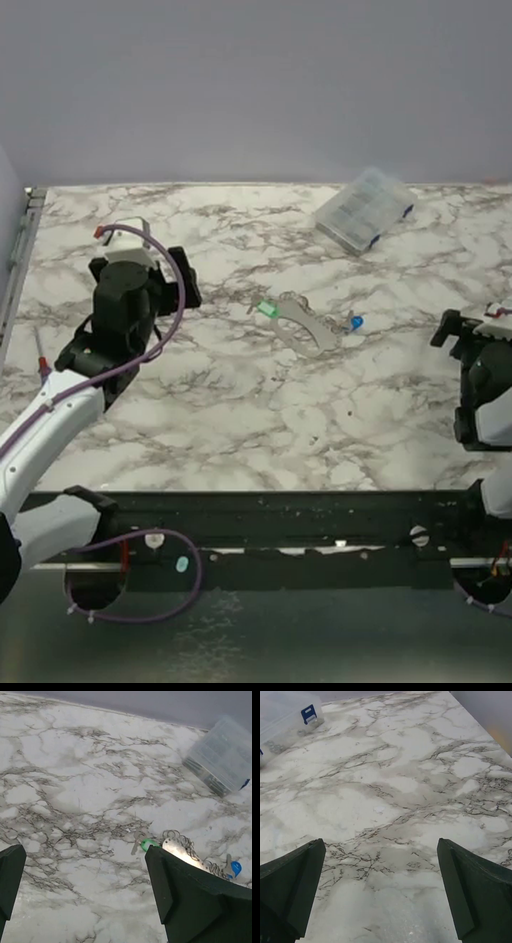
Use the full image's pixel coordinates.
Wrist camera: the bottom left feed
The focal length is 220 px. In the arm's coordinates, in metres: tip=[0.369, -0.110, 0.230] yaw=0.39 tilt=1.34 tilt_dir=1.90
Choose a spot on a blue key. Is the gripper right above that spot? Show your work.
Blue key: pixel (235, 867)
Spot straight below the gripper: (57, 895)
Gap right in the image ≈ 0.340 m
Gap up in the image ≈ 0.061 m
Image right, in the arm's axes = (cos(yaw), sin(yaw)) = (cos(0.39), sin(0.39)) = (0.925, 0.380)
Image up, in the arm's axes = (-sin(yaw), cos(yaw)) = (-0.380, 0.925)
Move = gap right · image right + gap up · image up = 0.340 · (0.925, 0.380) + 0.061 · (-0.380, 0.925) = (0.291, 0.186) m
Goal = tip + move = (0.369, -0.110) + (0.291, 0.186) = (0.660, 0.076) m
Distance to move = √(0.291² + 0.186²) = 0.345 m
Lined up (within 0.02 m)? 0.345 ≥ 0.02, so no
